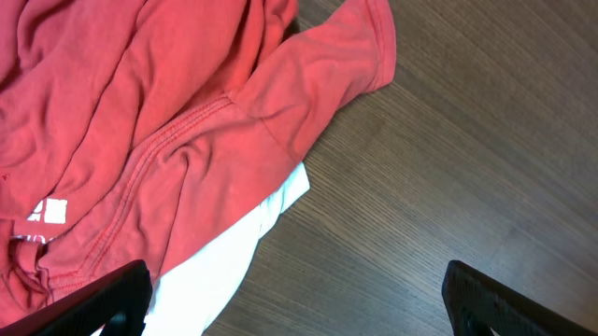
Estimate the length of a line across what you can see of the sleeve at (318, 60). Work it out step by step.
Real size ≈ 5.7 cm
Edges: (296, 35), (351, 98)
Size in pixels = √((351 − 296)² + (98 − 35)²) = 84 px
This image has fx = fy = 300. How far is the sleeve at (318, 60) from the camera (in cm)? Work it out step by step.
Distance from the camera = focal length × real size ÷ size in pixels = 300 × 5.7 ÷ 84 = 20.4 cm
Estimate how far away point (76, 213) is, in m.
0.178
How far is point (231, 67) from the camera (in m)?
0.191
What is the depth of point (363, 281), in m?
0.247
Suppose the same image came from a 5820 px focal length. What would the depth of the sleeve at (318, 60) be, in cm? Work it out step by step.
Distance from the camera = focal length × real size ÷ size in pixels = 5820 × 5.7 ÷ 84 = 394.9 cm
